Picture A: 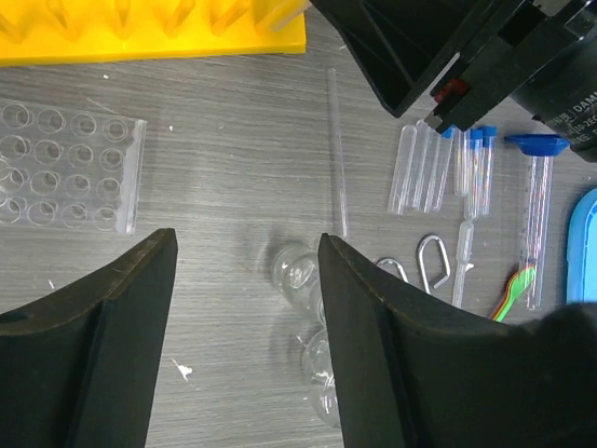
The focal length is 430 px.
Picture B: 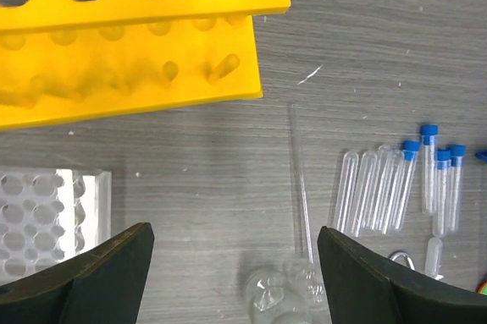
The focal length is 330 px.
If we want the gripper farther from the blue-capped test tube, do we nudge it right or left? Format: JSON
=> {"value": "left"}
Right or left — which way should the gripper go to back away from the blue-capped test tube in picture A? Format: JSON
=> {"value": "left"}
